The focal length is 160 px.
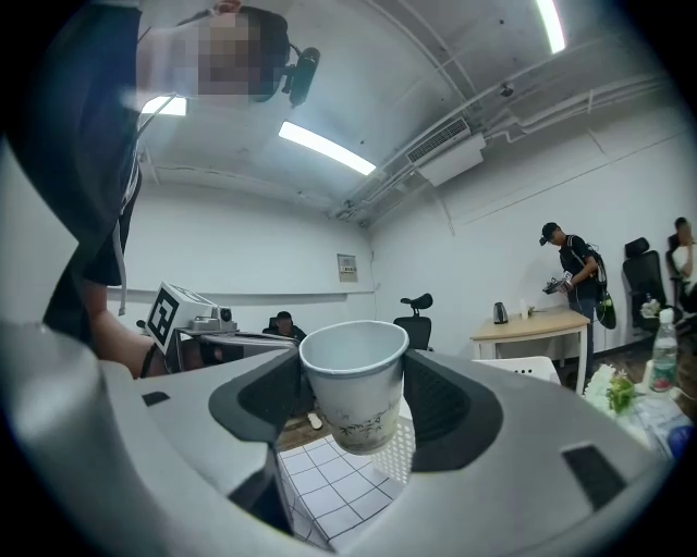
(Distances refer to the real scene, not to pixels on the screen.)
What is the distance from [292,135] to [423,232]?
2.437 metres

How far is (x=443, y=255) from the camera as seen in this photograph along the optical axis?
95.63 inches

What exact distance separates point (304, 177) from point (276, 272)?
5.370 ft

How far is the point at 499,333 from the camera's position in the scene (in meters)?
1.081

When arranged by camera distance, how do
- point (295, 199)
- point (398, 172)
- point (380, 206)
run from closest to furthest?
point (398, 172)
point (295, 199)
point (380, 206)

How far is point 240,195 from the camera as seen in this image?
231.3 cm

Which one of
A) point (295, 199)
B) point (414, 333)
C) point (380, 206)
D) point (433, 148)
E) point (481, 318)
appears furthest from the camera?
point (380, 206)

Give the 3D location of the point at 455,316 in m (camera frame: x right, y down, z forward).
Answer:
(1.593, 0.646, 2.224)

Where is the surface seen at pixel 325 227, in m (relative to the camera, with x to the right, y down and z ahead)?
(-0.528, -0.928, 3.222)

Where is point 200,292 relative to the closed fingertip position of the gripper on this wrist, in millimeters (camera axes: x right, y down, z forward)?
(-1988, 190, 1620)

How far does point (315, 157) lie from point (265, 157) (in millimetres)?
744

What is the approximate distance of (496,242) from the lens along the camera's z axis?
179.9cm

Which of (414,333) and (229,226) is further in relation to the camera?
(229,226)

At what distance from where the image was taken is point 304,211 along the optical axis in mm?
3021

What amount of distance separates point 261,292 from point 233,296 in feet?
1.363

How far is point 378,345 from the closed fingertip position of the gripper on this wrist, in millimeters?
27

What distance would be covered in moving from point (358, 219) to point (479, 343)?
331.9 centimetres

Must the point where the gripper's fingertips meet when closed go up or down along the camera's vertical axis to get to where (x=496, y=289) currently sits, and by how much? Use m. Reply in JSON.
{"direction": "down", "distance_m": 0.165}

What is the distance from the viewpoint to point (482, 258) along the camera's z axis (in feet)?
6.387

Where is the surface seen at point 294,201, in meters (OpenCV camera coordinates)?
(-1.085, -1.381, 2.907)

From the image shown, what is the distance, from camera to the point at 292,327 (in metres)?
2.191

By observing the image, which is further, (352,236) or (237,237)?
(352,236)

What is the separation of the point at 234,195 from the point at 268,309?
198.1 cm

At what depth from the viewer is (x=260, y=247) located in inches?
93.57

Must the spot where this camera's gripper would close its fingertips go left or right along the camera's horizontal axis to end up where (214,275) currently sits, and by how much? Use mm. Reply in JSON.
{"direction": "left", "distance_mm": 1883}

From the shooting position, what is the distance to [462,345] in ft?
6.866

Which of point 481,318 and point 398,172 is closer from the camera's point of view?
point 481,318
